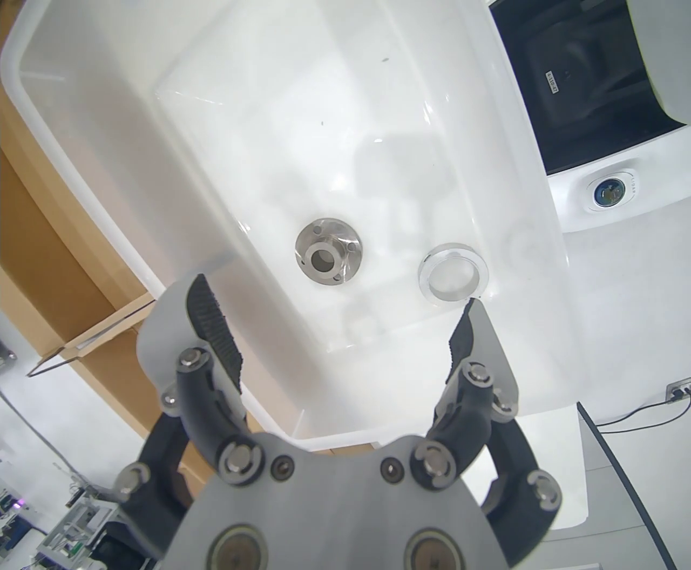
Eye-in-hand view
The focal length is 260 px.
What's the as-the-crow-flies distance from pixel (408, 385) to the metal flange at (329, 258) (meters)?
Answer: 0.157 meters.
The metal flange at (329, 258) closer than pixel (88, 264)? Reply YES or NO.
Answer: YES.
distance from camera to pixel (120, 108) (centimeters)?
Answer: 17.2 centimeters.
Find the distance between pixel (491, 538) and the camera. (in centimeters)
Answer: 4.6 centimeters.
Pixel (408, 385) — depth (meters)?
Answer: 0.261 meters.
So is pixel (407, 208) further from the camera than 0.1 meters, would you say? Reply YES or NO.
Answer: YES.
